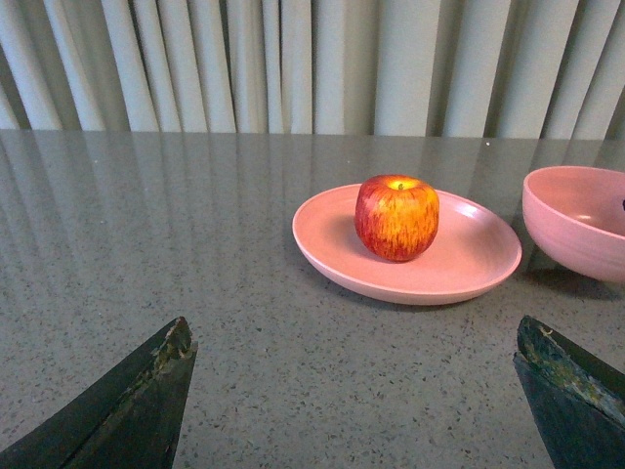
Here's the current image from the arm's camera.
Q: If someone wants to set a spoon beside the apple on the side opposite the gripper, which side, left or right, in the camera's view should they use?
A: right
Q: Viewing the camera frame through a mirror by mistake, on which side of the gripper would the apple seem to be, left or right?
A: left
